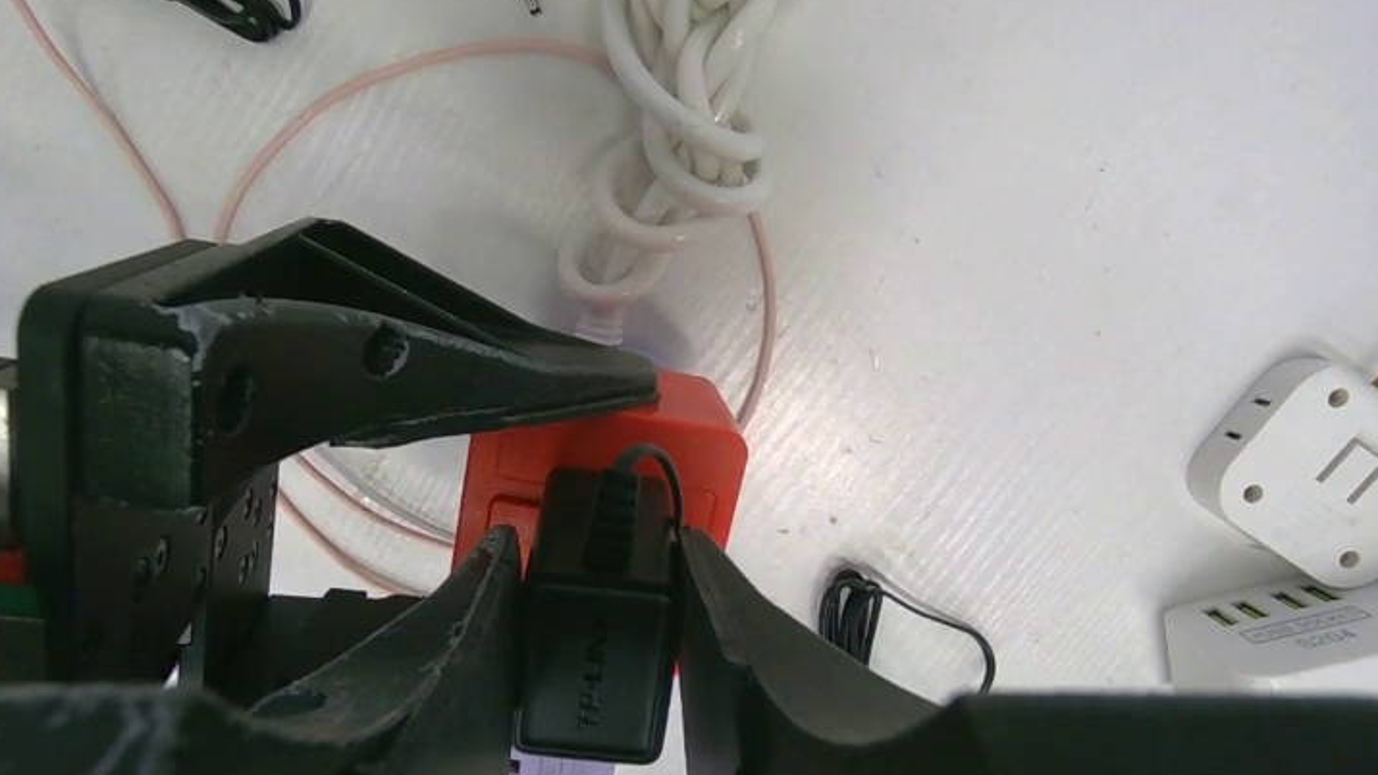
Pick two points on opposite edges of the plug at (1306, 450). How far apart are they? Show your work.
True span ≈ 6.9 cm
Opposite edges: (1306, 357), (1306, 573)
Span in the image = 573 − 357 = 216 px
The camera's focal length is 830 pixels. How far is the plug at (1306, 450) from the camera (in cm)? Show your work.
Depth = focal length × true span / span in the image = 830 × 6.9 / 216 = 26.5 cm
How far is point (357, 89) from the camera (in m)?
0.25
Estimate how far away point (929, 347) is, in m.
0.26
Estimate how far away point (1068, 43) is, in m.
0.24
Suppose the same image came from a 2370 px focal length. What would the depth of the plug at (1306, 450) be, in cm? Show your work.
Depth = focal length × true span / span in the image = 2370 × 6.9 / 216 = 75.7 cm
